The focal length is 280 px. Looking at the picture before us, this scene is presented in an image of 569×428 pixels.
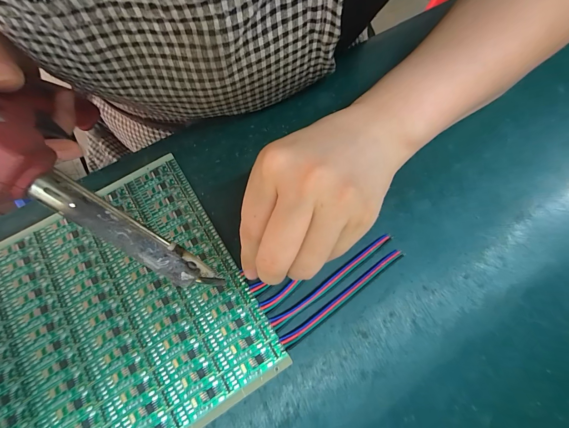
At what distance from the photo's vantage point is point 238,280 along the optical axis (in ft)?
0.596

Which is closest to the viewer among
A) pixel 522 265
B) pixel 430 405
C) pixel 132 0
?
pixel 132 0

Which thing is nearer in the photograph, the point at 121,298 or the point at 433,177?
the point at 121,298

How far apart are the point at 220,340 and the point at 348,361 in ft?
0.257

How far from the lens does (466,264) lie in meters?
0.184

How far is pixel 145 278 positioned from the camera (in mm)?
182

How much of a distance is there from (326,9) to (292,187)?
99mm

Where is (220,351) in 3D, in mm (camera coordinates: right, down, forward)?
(-39, 83, 170)

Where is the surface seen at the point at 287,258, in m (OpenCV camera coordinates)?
(0.002, 0.021, 0.133)

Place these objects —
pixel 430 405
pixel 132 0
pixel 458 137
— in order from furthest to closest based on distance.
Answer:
pixel 458 137, pixel 430 405, pixel 132 0

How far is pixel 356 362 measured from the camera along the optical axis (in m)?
0.168

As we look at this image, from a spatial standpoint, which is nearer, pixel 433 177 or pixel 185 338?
pixel 185 338

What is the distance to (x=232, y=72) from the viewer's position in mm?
160

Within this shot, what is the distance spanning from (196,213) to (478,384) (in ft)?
0.666

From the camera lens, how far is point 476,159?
20.6 centimetres

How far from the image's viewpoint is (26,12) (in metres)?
0.119

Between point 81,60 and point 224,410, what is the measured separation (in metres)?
0.204

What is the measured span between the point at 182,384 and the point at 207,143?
16.1 centimetres

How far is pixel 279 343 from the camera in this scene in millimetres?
171

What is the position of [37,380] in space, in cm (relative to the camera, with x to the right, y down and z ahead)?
(-14.4, 9.7, 16.3)

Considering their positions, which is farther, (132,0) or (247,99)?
(247,99)

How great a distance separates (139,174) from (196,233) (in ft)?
0.210

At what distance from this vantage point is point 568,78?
22.9 centimetres
